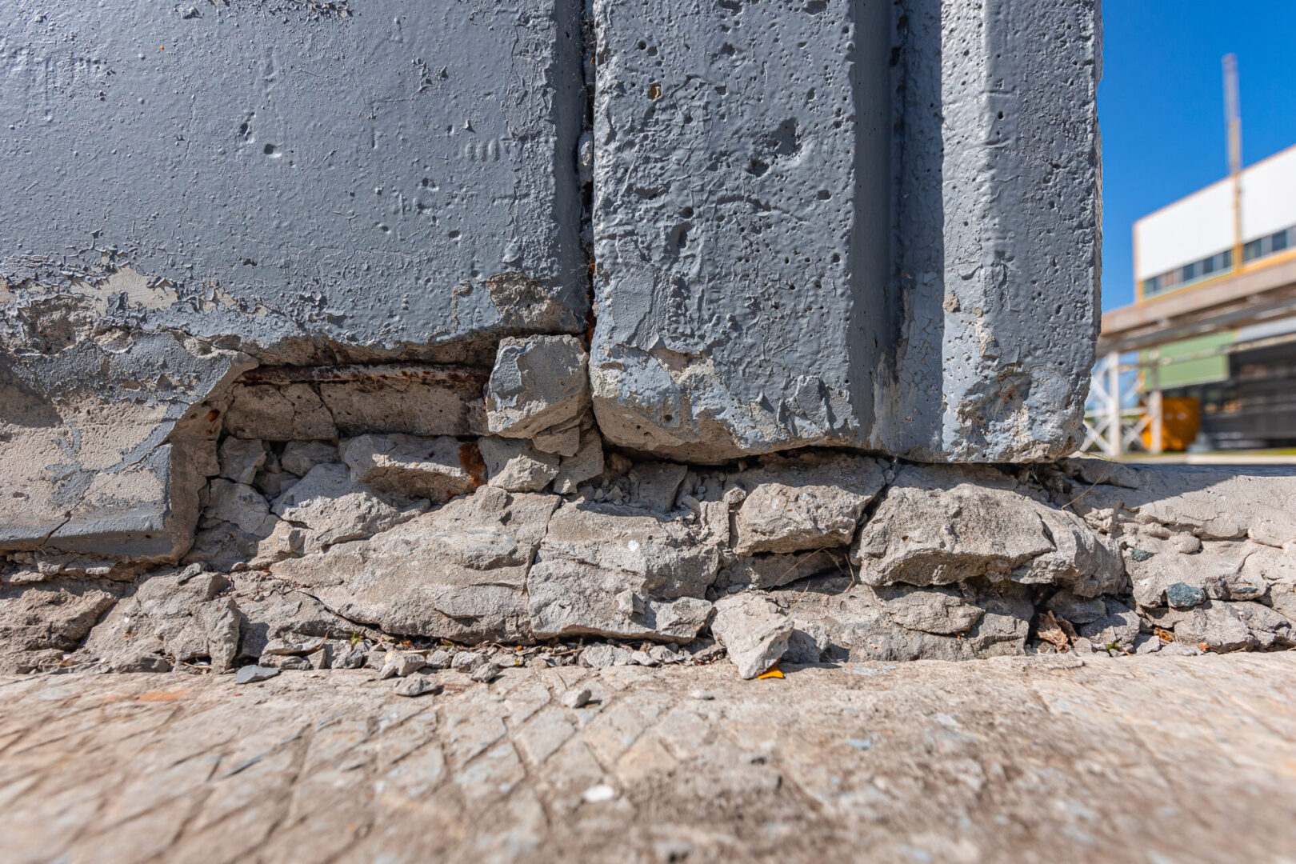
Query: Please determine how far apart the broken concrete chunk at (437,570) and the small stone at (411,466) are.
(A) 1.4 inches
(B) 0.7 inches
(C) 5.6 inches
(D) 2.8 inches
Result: (D)
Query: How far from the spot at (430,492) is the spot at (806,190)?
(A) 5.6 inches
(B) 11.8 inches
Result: (B)
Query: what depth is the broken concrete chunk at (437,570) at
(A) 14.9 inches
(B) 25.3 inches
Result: (A)
